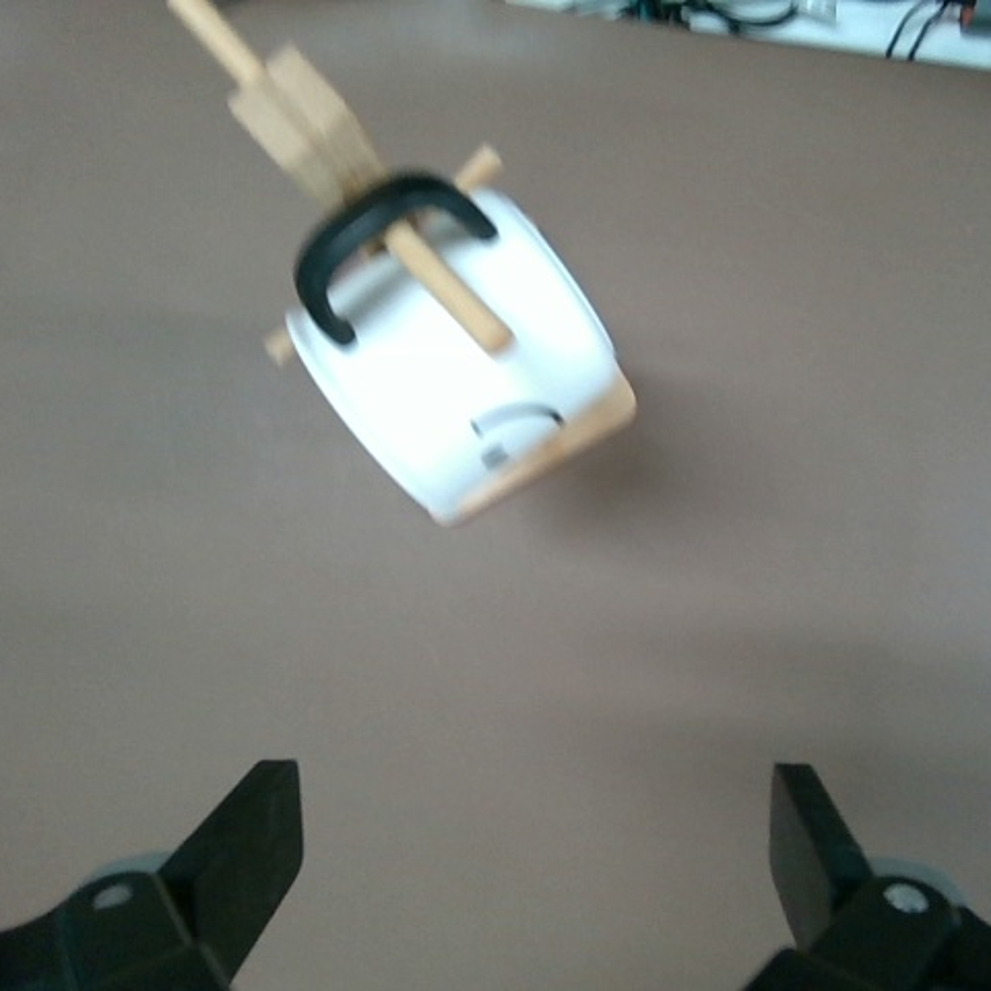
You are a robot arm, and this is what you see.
Would you say the cup seen at (463, 380) is less than 8.6 cm from the gripper's fingertips?
Nope.
